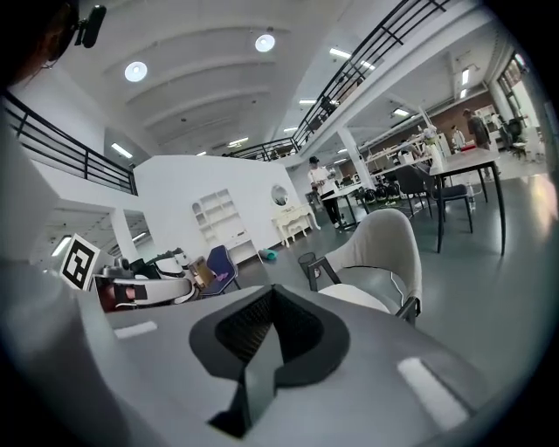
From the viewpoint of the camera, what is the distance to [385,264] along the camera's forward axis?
0.462m

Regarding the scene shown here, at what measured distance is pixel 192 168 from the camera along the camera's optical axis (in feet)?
9.028

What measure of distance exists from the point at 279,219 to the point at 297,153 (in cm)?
384.7

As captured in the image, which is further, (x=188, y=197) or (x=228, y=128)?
(x=228, y=128)

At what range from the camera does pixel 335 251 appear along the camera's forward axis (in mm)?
654

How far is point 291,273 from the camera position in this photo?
186.1 cm

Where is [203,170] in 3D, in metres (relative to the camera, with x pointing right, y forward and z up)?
(-1.795, 2.833, 1.204)

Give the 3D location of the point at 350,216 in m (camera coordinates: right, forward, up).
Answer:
(1.877, 3.117, 0.110)

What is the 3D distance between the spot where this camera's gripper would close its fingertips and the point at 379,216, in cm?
59.0

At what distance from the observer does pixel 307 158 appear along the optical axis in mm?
5221

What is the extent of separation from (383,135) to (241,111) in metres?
5.398

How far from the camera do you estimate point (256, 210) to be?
321.4cm

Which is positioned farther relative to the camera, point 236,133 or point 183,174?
point 236,133

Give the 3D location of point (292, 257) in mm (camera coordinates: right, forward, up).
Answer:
(275, 2391, -702)

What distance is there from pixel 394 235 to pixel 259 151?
5.875 metres

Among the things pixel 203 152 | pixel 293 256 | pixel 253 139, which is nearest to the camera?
pixel 293 256

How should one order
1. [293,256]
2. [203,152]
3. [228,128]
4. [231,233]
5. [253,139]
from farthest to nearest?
1. [253,139]
2. [203,152]
3. [228,128]
4. [231,233]
5. [293,256]

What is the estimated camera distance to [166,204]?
8.233 ft

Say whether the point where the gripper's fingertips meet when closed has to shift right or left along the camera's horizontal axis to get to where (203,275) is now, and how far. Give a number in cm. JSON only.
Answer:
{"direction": "left", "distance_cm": 154.1}

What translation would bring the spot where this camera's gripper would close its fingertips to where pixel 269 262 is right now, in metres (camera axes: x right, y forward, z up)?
(-0.155, 2.511, -0.807)

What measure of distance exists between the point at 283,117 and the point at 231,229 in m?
6.421

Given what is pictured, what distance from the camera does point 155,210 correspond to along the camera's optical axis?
242.0 centimetres

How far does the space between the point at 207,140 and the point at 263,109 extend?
3169mm

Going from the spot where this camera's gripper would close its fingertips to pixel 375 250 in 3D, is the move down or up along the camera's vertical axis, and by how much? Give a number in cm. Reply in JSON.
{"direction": "down", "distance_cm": 8.3}

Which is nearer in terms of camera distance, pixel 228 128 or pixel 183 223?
pixel 183 223

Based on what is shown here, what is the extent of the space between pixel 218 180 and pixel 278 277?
8.324ft

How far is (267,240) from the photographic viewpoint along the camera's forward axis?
326.3 cm
